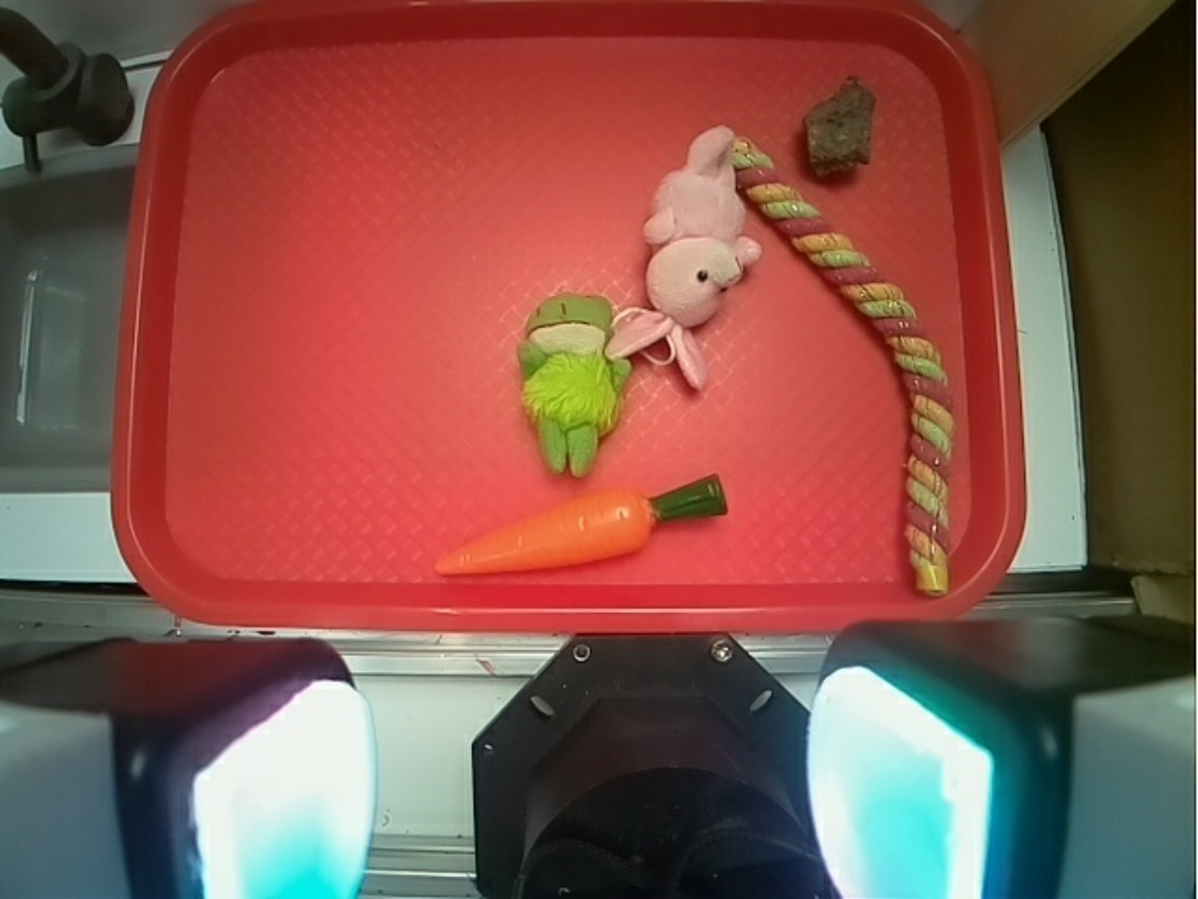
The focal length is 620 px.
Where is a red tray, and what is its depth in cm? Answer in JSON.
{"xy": [339, 281], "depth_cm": 28.9}
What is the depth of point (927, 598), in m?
0.26
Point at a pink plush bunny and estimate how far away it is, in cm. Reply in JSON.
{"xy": [693, 246], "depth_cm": 26.0}
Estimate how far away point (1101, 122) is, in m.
0.26
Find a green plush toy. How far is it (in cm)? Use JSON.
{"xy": [575, 375], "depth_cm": 25.5}
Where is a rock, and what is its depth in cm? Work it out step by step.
Location: (841, 128)
Opposite edges: (806, 130), (873, 123)
Apparent size = sqrt((873 - 806)^2 + (130 - 123)^2) = 67 px
Physical size: about 3.2 cm
Distance = focal length * physical size / apparent size = 620 * 3.2 / 67 = 29.6 cm
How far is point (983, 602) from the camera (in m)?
0.27
